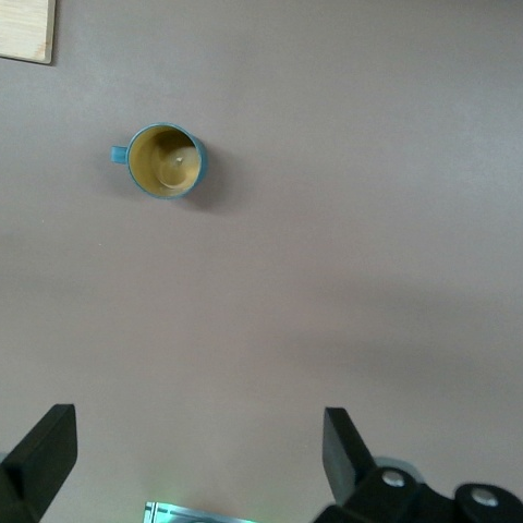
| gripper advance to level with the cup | 16.2 inches |
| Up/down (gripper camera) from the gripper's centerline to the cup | Up |
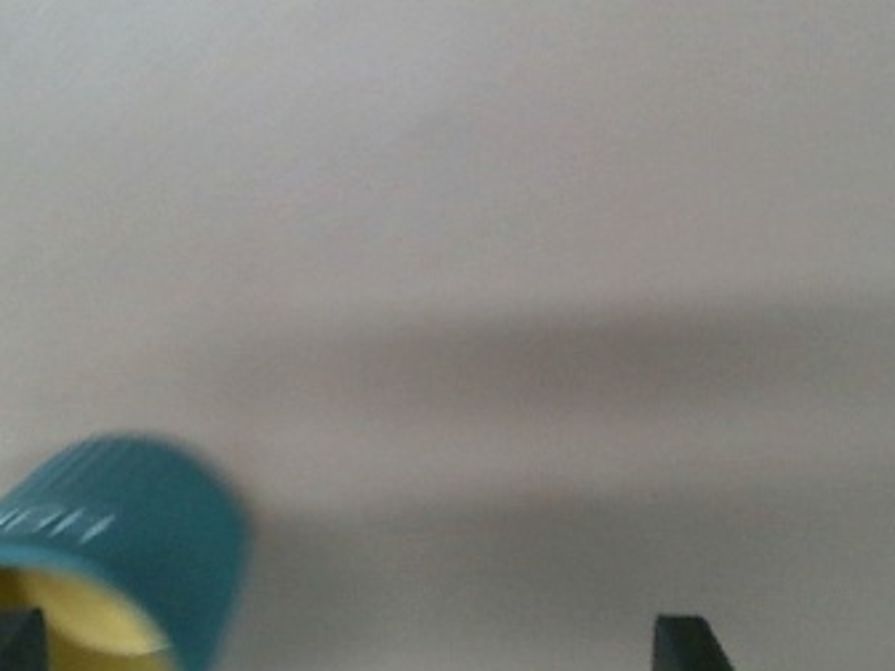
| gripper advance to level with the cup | 3.9 inches |
